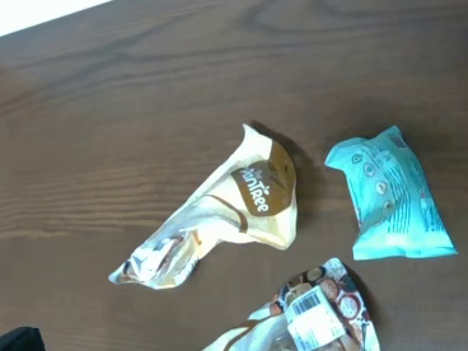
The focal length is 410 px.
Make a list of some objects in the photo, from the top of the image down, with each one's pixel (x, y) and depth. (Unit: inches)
1. beige brown snack wrapper: [251, 196]; 14.9 in
2. teal plastic packet: [397, 214]; 13.0 in

